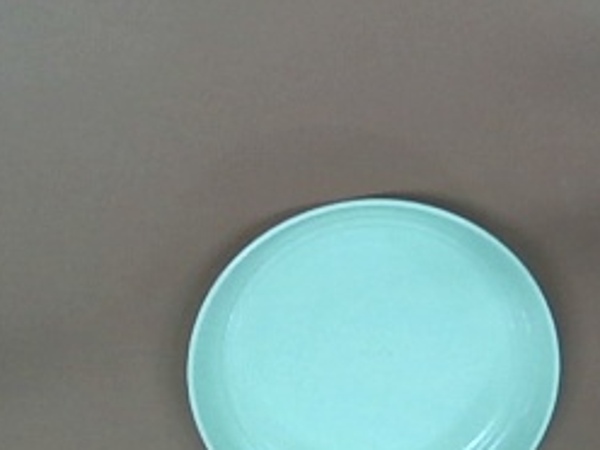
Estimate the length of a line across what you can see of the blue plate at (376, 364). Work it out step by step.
Real size ≈ 19.7 cm
Edges: (189, 367), (557, 367)
Apparent size = 557 - 189 = 368 px
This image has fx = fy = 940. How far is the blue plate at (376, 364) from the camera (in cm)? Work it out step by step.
Distance from the camera = focal length · real size / apparent size = 940 · 19.7 / 368 = 50.3 cm
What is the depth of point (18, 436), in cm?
52.1
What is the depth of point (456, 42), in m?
0.476
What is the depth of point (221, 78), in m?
0.473
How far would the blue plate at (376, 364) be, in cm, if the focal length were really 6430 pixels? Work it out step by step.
Distance from the camera = focal length · real size / apparent size = 6430 · 19.7 / 368 = 344.2 cm
